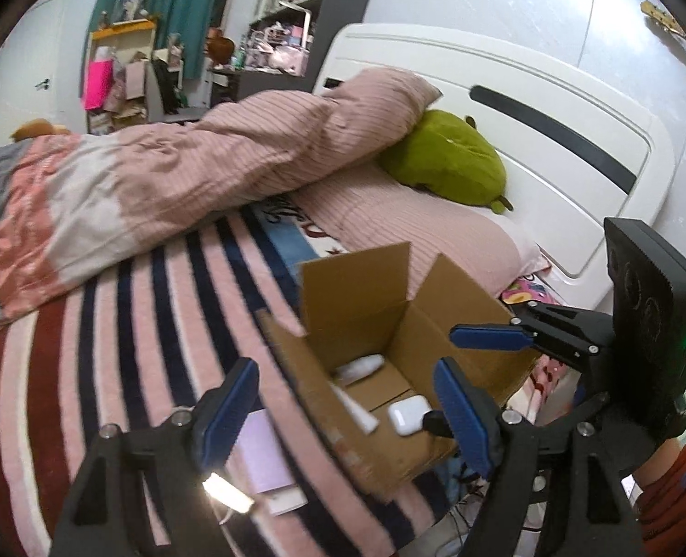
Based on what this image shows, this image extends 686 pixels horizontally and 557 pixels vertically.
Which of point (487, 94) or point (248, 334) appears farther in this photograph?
point (487, 94)

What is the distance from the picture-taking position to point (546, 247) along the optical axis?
22.37 inches

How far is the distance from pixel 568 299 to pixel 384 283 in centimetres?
57.1

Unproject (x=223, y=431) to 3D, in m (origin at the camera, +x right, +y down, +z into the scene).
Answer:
(-0.040, 0.051, 0.077)

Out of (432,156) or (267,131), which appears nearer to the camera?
(267,131)

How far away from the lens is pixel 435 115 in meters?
0.607

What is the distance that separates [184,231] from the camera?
49.2 centimetres

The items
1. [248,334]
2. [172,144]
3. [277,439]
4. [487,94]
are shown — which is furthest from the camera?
[487,94]

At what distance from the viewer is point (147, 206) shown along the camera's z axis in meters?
0.374

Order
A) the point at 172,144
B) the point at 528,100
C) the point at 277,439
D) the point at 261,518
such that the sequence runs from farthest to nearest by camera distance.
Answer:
the point at 528,100
the point at 172,144
the point at 277,439
the point at 261,518

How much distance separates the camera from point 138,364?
0.903 feet

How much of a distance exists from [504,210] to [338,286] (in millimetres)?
548

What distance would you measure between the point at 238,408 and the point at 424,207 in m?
0.577

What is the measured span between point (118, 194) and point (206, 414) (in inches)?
18.37

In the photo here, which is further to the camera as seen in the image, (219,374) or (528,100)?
(528,100)

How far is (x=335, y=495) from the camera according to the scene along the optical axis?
22.6cm

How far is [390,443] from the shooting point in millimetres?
281

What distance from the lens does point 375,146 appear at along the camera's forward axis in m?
0.565

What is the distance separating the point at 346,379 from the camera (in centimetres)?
32.7

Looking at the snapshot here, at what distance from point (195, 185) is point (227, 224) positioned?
143 millimetres

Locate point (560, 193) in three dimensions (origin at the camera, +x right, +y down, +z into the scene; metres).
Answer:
(0.529, -0.212, 0.513)

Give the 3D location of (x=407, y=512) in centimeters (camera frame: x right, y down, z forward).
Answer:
(7.0, 25.5, 22.3)

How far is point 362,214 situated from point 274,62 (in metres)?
1.279
